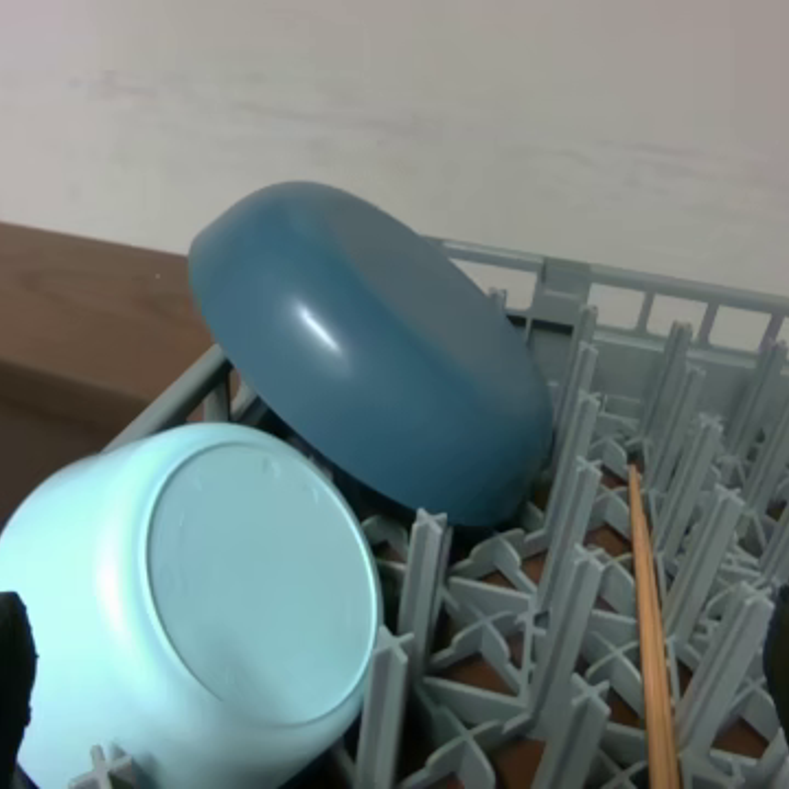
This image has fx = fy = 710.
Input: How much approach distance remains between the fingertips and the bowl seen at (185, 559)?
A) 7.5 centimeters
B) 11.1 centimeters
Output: A) 7.5 centimeters
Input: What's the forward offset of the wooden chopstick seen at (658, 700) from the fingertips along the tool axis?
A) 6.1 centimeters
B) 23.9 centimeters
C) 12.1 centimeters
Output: C) 12.1 centimeters
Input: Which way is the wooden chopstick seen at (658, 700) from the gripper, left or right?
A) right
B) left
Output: A) right
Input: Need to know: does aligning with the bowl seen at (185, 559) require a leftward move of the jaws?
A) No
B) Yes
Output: B) Yes
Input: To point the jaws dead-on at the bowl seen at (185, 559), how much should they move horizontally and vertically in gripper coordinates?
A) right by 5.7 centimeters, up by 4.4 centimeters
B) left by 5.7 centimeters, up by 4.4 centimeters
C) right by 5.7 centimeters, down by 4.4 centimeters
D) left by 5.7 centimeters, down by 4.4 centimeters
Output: D) left by 5.7 centimeters, down by 4.4 centimeters
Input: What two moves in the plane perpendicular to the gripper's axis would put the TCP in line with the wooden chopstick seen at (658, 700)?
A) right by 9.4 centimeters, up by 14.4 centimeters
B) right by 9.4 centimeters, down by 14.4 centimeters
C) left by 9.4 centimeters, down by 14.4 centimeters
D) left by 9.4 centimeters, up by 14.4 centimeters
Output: B) right by 9.4 centimeters, down by 14.4 centimeters
